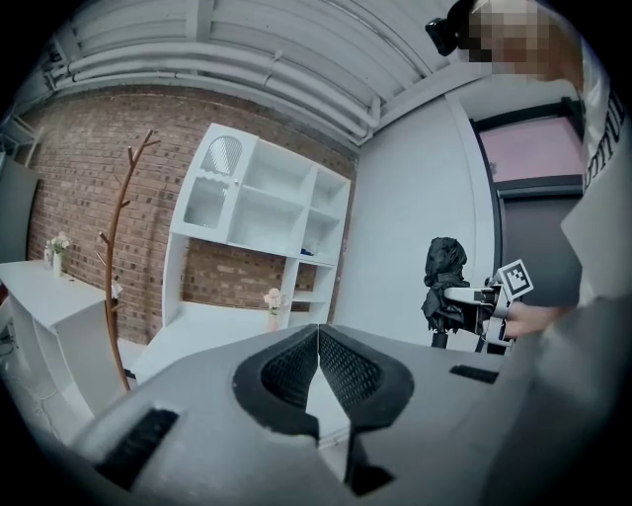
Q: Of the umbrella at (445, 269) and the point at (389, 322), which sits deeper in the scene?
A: the point at (389, 322)
